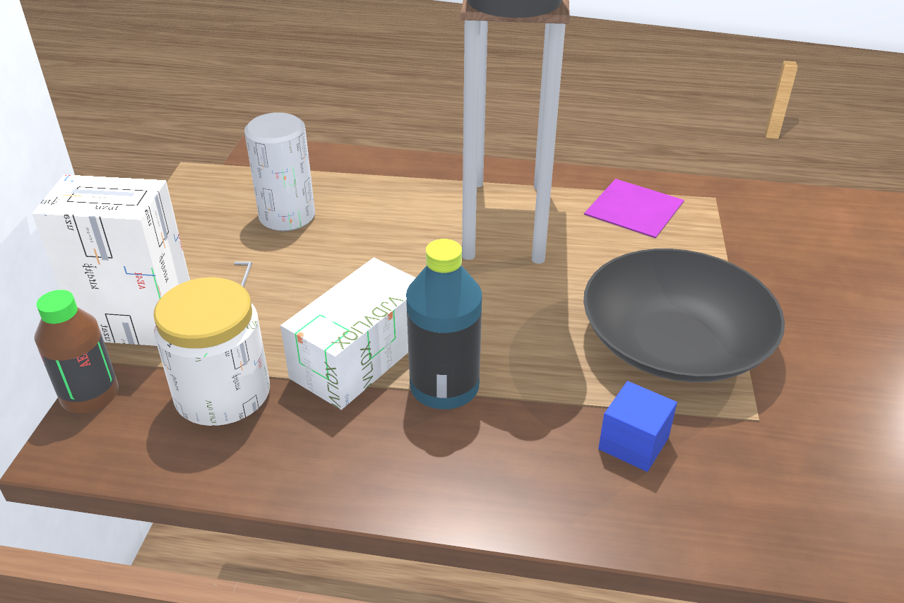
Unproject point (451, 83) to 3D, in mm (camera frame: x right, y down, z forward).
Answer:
(-1, -777, 3145)

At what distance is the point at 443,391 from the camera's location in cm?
79.4

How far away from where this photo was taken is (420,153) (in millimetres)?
1164

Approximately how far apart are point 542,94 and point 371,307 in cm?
36.2

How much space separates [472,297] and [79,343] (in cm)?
34.2

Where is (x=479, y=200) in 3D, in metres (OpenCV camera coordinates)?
(0.033, -0.123, 1.074)

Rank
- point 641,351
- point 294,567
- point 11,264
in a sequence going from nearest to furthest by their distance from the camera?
point 641,351 → point 11,264 → point 294,567

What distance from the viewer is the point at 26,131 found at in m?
1.183

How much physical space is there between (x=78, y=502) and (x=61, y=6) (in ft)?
11.558

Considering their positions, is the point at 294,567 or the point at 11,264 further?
the point at 294,567

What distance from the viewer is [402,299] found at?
82.2 centimetres

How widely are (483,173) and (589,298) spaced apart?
286 millimetres

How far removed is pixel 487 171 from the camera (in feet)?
3.705

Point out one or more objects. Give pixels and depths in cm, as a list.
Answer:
- bottle [74, 354]: 76.3 cm
- cube [637, 426]: 73.3 cm

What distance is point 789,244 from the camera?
100.9 centimetres

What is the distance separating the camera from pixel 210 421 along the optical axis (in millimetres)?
781

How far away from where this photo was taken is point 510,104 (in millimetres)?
3022

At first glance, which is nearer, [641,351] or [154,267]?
[154,267]
